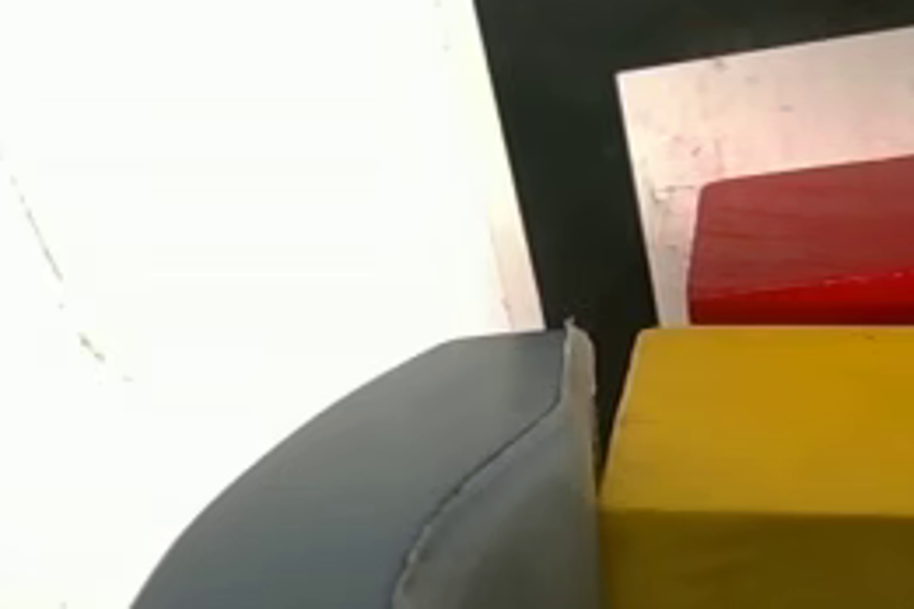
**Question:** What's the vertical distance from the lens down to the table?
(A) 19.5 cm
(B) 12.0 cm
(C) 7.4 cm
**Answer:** A

